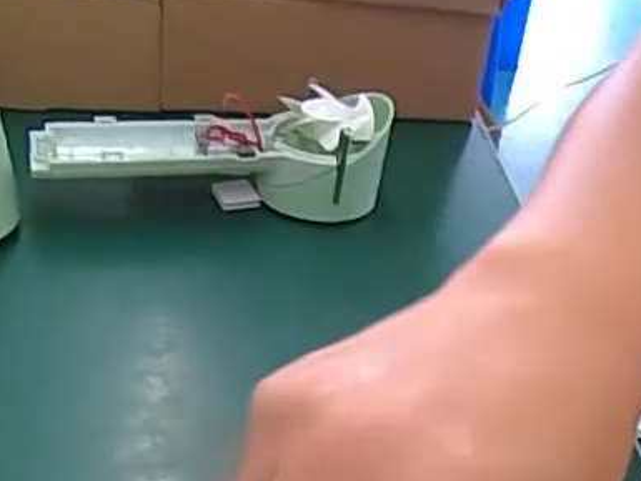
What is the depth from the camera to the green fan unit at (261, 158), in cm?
46.6
